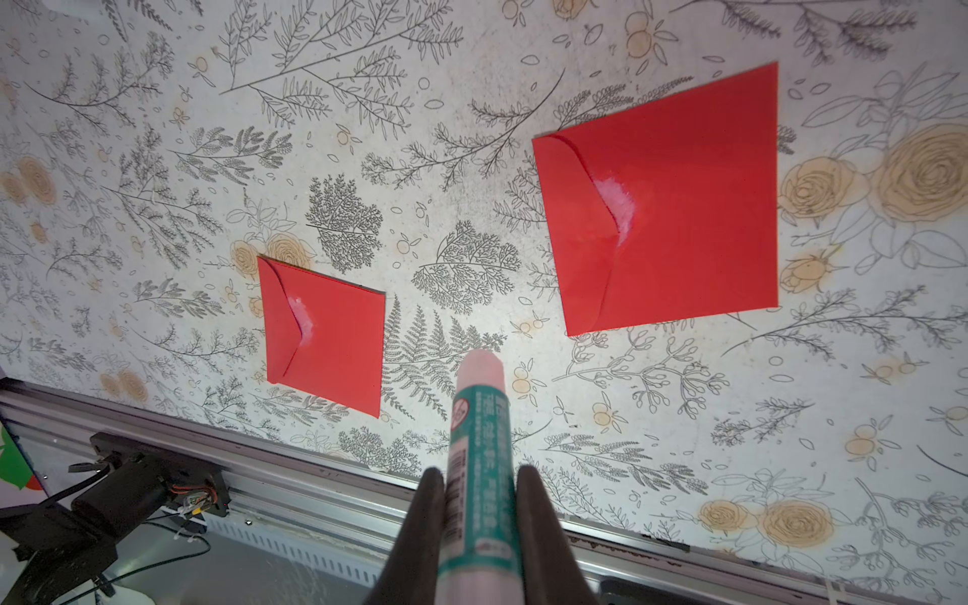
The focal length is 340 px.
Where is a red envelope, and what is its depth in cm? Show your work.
Pixel: (657, 177)
Edges: (654, 101), (685, 318)
Size in pixels = √((685 − 654)² + (318 − 101)²) = 219 px
Real size ≈ 10.4 cm
Distance from the camera = focal length × real size / size in pixels = 340 × 10.4 / 219 = 16.1 cm
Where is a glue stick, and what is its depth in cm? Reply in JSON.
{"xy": [479, 572], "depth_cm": 6.3}
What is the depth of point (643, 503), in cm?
23.6
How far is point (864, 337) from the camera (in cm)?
17.5
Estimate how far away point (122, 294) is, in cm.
27.6
